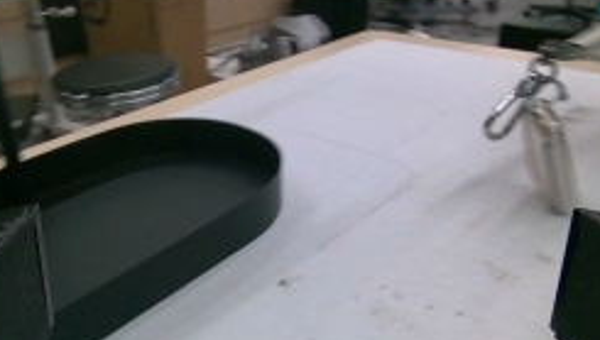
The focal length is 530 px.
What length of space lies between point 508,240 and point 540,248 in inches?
0.67

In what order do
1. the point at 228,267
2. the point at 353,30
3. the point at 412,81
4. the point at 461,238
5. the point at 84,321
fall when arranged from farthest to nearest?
the point at 353,30 → the point at 412,81 → the point at 461,238 → the point at 228,267 → the point at 84,321

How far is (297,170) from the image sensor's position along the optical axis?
405 mm

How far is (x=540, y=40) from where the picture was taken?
214.4cm

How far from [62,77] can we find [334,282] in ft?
3.898

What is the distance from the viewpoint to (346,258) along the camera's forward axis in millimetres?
306

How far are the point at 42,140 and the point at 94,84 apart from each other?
3.166 feet

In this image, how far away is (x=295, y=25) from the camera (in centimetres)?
248.1

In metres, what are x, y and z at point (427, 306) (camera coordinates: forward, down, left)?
(0.271, 0.069, -0.063)

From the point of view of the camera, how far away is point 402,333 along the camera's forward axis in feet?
0.830

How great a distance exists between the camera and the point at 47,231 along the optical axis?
1.071 feet

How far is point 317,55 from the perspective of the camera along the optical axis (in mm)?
761

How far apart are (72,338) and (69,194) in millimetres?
162

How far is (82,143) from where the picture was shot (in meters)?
0.379

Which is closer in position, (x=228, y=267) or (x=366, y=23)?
(x=228, y=267)

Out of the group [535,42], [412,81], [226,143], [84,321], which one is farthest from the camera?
[535,42]

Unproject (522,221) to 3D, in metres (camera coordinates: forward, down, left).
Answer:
(0.342, 0.032, -0.137)

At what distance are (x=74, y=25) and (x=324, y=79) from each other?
2030mm

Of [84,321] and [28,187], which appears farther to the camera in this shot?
[28,187]

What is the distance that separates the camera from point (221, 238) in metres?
0.295

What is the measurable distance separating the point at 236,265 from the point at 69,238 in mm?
110

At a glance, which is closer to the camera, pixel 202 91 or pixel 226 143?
pixel 226 143

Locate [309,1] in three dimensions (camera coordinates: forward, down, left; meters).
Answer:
(3.147, -0.973, -0.046)
